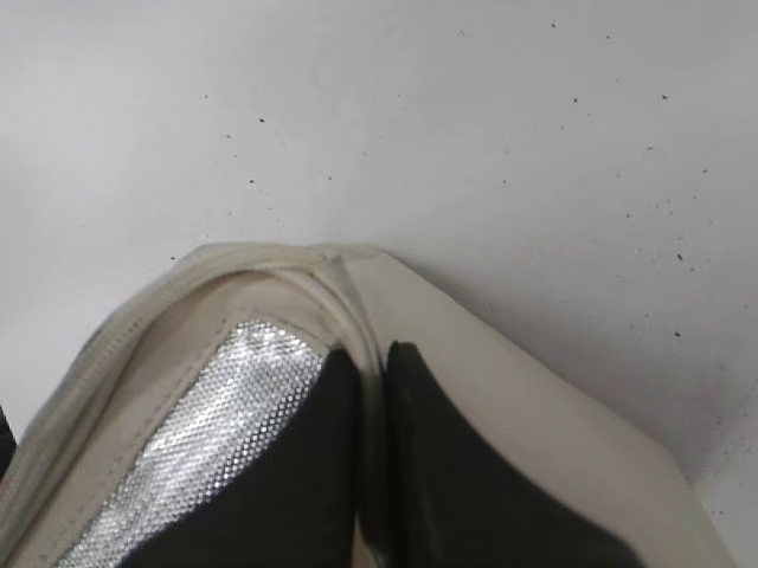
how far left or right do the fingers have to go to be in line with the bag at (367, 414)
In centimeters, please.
left by 0.2 cm
